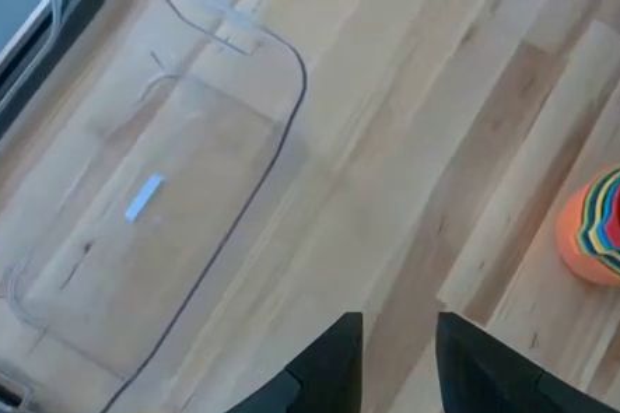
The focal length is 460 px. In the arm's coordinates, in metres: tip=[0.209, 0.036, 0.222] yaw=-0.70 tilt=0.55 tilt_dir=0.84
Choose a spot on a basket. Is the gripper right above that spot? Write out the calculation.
Basket: at (291, 97)
Going straight down, the gripper lands at: (374, 344)
Offset right in the picture ≈ -0.067 m
Offset up in the picture ≈ 0.200 m
Picture right, in the arm's axes = (cos(yaw), sin(yaw)) = (cos(-0.70), sin(-0.70)) = (0.765, -0.644)
Picture up, in the arm's axes = (-sin(yaw), cos(yaw)) = (0.644, 0.765)
Move = offset right × picture right + offset up × picture up = -0.067 × (0.765, -0.644) + 0.200 × (0.644, 0.765) = (0.078, 0.196) m
Target = tip + move = (0.209, 0.036) + (0.078, 0.196) = (0.287, 0.232) m
Distance to move = √(0.078² + 0.196²) = 0.211 m
Lined up (within 0.02 m)? 0.211 ≥ 0.02, so no
